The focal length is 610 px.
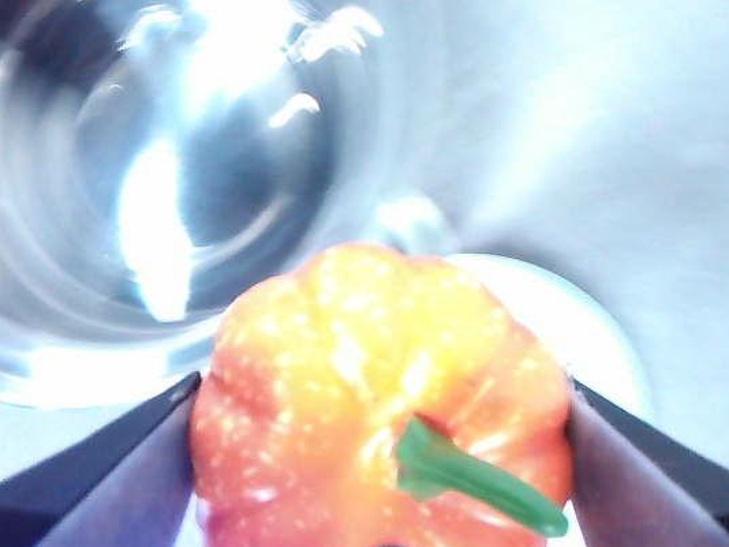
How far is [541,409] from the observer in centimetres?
11.7

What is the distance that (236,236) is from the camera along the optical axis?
33.7cm

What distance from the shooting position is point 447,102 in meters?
0.370

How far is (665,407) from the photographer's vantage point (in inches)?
14.31

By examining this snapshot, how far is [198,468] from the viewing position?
0.120 meters

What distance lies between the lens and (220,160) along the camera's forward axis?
1.128 ft

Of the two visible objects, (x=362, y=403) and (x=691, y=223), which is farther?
(x=691, y=223)

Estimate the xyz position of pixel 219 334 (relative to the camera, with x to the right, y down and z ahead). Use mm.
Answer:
(-29, 12, 124)

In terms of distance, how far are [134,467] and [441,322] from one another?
2.36 inches

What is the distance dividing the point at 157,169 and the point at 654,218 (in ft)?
0.951

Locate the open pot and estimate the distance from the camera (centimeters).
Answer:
(164, 161), 34.4 centimeters

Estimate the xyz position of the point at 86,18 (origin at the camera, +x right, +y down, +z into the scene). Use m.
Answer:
(-0.143, -0.132, 0.322)

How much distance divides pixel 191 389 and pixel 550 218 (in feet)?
0.929

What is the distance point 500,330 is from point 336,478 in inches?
1.63

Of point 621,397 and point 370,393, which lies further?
point 621,397

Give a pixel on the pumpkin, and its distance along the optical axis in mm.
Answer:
(384, 415), 107 mm

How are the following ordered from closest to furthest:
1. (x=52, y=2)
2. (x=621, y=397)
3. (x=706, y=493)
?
1. (x=706, y=493)
2. (x=52, y=2)
3. (x=621, y=397)

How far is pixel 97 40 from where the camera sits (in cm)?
32.9

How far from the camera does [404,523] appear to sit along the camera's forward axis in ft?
0.349
